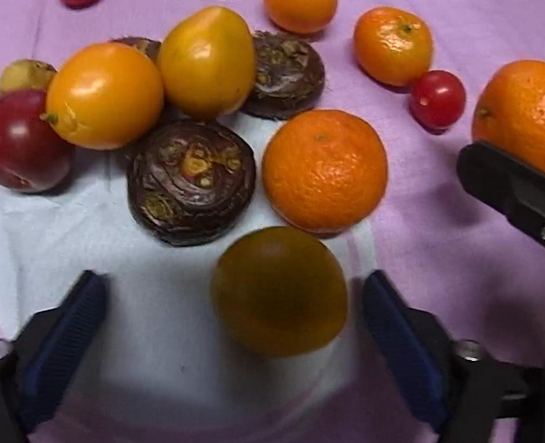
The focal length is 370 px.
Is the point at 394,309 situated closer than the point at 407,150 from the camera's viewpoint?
Yes

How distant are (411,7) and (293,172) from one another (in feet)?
0.597

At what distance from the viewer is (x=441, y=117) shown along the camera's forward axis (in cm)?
15.3

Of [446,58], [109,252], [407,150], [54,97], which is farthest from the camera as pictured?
[446,58]

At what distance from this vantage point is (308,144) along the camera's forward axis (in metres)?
0.114

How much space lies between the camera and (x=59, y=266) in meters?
0.112

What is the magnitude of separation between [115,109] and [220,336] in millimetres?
78

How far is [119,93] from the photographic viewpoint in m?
0.094

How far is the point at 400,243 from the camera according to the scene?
140 mm

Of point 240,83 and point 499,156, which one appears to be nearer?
point 499,156

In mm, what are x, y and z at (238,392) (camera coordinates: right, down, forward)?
(-10, 56, 109)

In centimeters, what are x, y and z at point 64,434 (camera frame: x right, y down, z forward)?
(-6.5, 7.3, 9.2)

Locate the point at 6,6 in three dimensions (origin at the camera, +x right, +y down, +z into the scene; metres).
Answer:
(-0.162, -0.129, 0.151)

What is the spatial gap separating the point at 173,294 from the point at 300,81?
3.73 inches

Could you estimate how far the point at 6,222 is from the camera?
11.3cm

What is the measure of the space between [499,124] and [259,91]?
0.090 metres

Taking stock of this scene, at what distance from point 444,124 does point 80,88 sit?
0.153 metres

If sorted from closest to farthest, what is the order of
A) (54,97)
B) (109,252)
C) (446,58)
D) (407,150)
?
(54,97), (109,252), (407,150), (446,58)

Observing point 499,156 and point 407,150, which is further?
point 407,150

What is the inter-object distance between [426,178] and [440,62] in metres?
0.088

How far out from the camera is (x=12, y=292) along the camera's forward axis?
0.105 metres

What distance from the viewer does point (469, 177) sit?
0.343 ft

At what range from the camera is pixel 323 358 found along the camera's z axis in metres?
0.119
